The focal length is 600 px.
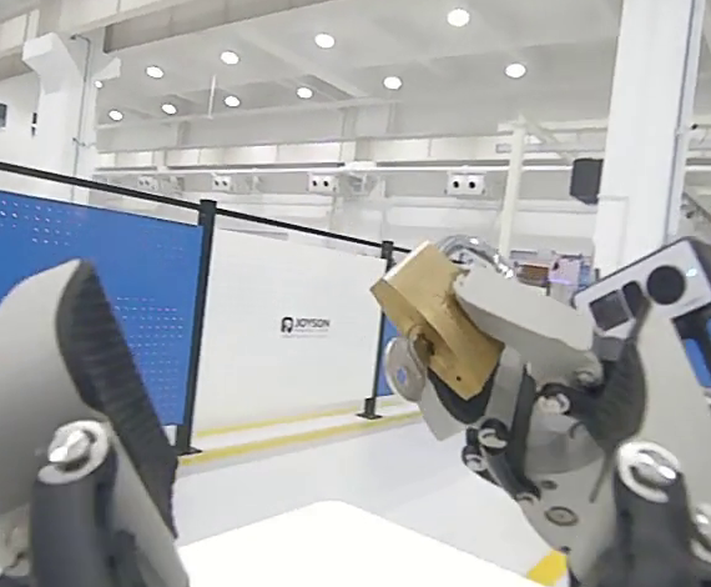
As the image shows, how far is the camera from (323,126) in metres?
6.994

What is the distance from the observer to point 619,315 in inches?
10.75

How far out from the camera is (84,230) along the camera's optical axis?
89.97 inches

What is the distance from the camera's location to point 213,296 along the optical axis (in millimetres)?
2777

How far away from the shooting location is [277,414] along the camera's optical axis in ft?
10.415

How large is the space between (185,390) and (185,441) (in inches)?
9.16

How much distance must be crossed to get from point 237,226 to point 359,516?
2.650 meters

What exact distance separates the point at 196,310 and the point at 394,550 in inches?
84.95

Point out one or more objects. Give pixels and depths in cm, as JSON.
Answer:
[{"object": "lock", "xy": [439, 315], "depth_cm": 18.0}]

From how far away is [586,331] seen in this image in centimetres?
18.7

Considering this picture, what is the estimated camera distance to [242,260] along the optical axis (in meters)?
2.891

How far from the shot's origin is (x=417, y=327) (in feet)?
0.590

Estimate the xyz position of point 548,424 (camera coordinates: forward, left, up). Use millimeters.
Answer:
(199, -66, -44)

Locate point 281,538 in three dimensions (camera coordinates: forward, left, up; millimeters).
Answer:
(696, 87, -287)
